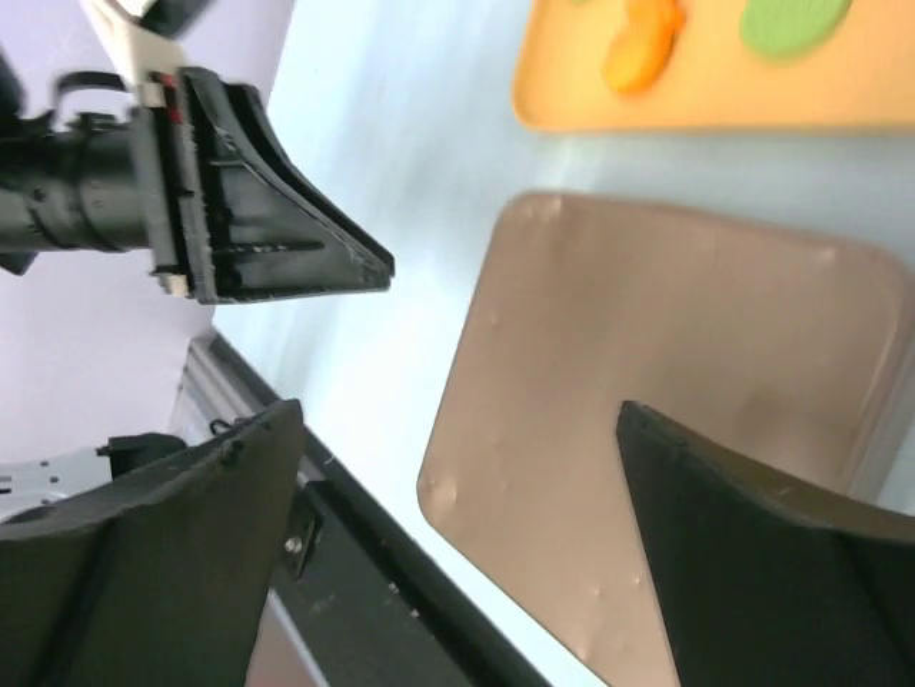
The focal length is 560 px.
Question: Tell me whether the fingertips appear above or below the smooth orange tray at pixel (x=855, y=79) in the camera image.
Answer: below

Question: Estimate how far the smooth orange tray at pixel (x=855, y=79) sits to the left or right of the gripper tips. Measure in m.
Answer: right: 0.165 m

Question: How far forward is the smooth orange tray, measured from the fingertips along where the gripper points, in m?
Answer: roughly 0.152 m

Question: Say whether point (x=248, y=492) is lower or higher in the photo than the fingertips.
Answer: lower

